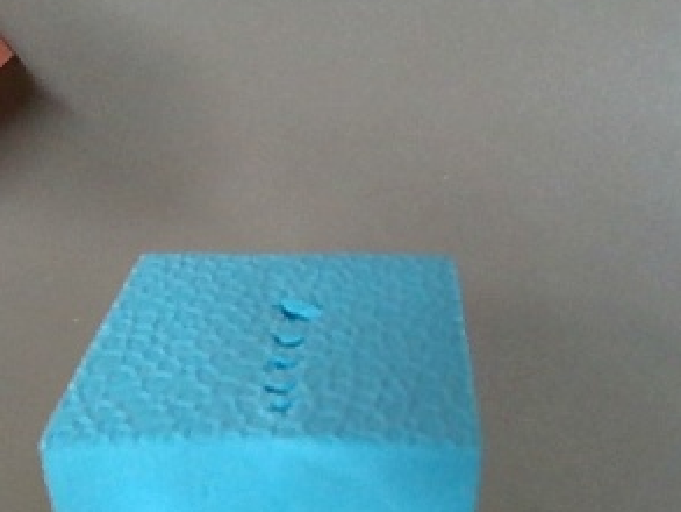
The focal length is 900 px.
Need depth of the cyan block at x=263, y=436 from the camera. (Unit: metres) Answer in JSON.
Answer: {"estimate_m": 0.115}
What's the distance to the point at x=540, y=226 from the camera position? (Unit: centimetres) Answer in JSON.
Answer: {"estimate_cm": 32.7}
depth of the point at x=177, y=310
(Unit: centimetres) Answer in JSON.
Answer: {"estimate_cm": 14.5}
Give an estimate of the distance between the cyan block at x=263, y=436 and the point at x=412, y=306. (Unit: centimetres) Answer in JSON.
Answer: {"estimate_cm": 4.2}
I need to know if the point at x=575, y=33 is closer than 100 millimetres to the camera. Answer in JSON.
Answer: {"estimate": false}
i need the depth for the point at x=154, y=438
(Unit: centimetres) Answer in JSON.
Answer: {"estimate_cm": 11.6}
